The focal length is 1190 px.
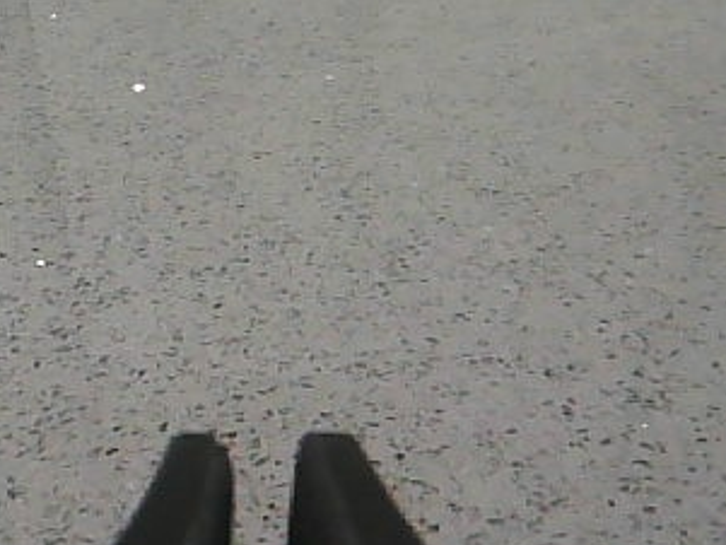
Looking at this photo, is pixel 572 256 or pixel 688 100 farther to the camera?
pixel 688 100

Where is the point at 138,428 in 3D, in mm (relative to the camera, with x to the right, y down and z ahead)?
(-49, 34, 260)

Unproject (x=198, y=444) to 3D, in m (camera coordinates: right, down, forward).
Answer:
(-0.015, 0.016, 0.108)

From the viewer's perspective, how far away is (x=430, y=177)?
0.37 m

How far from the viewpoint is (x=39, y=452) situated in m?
0.25

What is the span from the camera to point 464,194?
1.176 ft

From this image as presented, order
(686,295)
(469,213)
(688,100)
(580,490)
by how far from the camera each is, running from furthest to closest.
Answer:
(688,100) → (469,213) → (686,295) → (580,490)

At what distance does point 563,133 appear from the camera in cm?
39.7

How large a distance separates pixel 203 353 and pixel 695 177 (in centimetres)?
16.7

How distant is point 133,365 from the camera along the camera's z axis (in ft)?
0.92

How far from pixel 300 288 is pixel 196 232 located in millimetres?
45

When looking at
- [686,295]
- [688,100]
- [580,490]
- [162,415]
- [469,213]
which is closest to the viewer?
[580,490]

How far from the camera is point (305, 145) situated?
39.0 cm

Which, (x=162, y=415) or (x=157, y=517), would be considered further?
(x=162, y=415)

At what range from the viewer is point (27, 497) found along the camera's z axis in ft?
0.79

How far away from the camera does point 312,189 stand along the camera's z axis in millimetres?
363

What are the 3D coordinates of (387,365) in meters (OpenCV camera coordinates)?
(0.005, 0.021, 0.280)

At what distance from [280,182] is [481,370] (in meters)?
0.12

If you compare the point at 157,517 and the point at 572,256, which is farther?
the point at 572,256

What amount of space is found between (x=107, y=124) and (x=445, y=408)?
7.77 inches

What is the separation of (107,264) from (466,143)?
130mm

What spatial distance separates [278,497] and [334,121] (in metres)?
0.19

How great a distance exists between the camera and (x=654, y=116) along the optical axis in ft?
1.34
